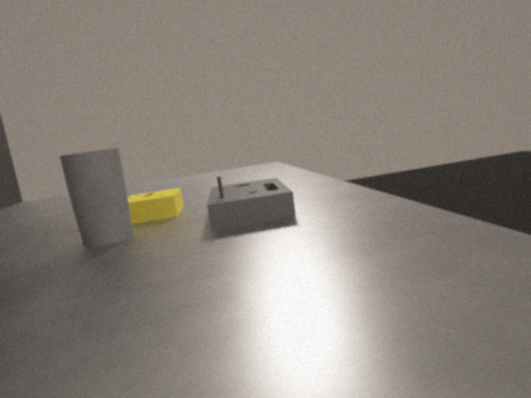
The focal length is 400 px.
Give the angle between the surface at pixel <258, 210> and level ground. Approximately 90°.
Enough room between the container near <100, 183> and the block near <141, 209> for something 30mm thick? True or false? True.
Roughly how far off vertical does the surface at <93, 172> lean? Approximately 1°.
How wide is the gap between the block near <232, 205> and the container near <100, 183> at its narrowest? Approximately 112mm.
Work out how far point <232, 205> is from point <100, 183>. Approximately 175mm.
